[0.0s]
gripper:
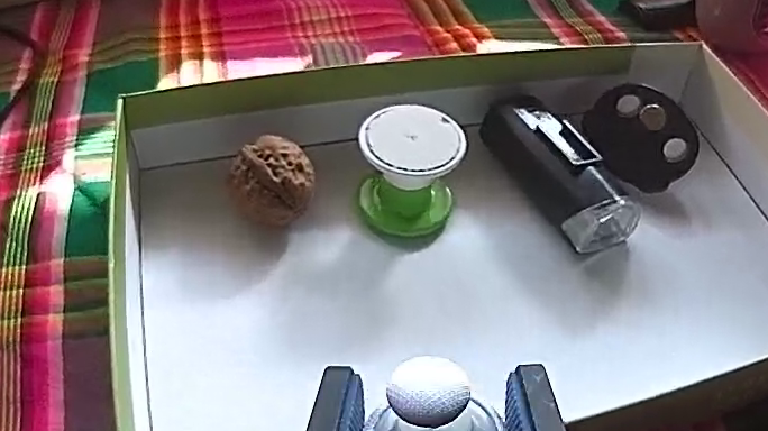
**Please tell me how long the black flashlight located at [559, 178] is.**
69 mm

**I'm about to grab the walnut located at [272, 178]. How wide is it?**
28 mm

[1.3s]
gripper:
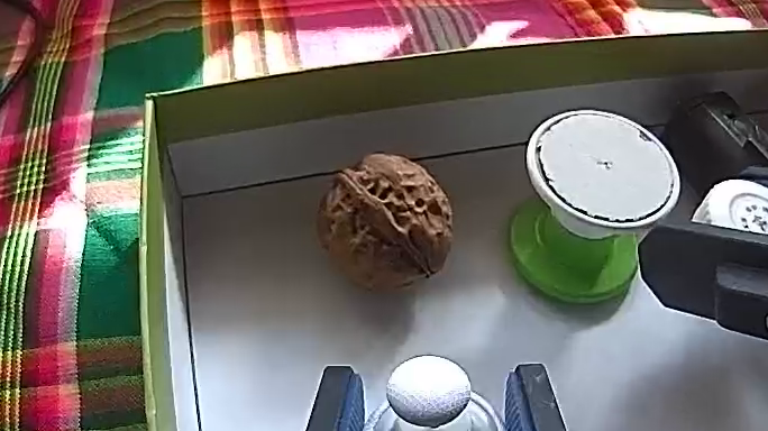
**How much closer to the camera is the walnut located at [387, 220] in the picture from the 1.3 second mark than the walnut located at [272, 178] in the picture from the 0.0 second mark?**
74 mm

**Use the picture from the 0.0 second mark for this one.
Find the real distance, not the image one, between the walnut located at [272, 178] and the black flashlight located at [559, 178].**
96 mm

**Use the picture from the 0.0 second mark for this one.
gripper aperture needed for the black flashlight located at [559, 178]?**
29 mm

